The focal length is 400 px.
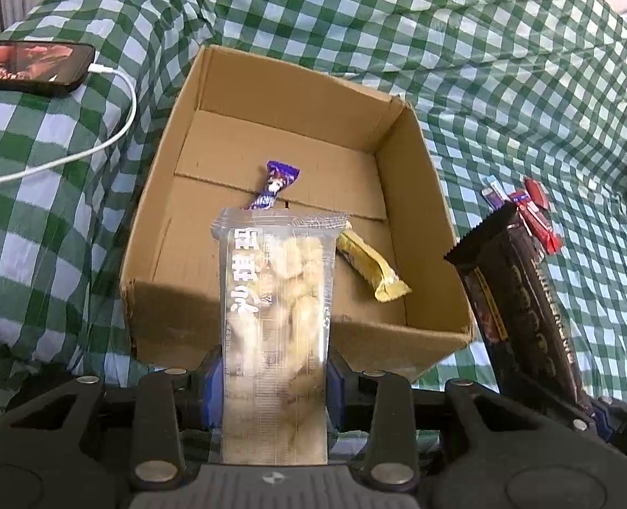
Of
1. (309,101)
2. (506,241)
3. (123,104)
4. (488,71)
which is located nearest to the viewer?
(506,241)

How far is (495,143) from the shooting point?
78.3cm

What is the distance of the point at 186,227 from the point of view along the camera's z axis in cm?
39.7

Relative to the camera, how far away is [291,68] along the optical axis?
46.8 cm

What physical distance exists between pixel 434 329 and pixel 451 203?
31.8 centimetres

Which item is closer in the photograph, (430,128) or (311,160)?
(311,160)

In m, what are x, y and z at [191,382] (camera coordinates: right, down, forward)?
(-0.031, 0.034, 0.098)

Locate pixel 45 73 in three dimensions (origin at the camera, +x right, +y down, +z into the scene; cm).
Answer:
(-22.8, -16.0, 26.4)

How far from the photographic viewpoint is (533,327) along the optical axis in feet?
0.55

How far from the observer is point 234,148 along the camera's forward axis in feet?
1.60

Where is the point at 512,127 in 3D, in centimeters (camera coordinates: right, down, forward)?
(45.0, -28.1, 78.8)

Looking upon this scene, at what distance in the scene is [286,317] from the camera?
14.0 cm

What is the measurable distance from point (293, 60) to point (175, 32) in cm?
23.7

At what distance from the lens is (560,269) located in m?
0.63

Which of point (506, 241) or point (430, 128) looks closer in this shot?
point (506, 241)

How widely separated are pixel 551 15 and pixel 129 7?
0.81 m

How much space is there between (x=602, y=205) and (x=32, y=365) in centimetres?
116.5

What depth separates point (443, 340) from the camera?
0.997ft

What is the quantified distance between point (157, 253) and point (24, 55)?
24.0cm

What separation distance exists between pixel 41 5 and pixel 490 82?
80.7 centimetres

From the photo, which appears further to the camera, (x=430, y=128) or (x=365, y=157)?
(x=430, y=128)

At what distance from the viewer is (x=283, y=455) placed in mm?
128

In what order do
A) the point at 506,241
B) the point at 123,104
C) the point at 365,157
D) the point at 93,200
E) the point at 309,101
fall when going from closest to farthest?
the point at 506,241 → the point at 93,200 → the point at 123,104 → the point at 309,101 → the point at 365,157
